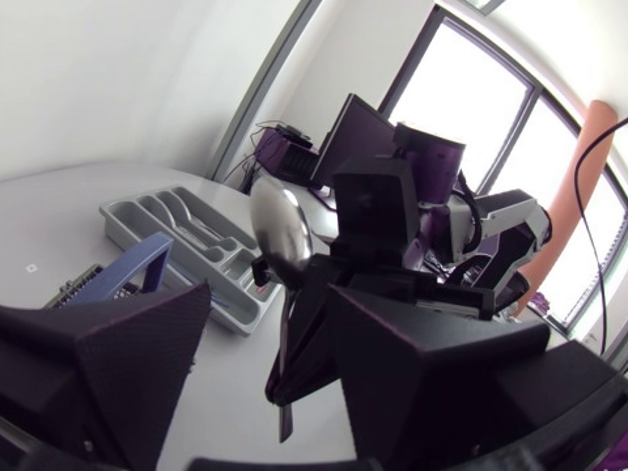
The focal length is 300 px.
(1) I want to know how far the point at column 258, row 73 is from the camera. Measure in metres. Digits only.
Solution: 0.883
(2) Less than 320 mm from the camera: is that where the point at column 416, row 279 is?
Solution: yep
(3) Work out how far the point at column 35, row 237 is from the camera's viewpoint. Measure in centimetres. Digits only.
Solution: 33.9
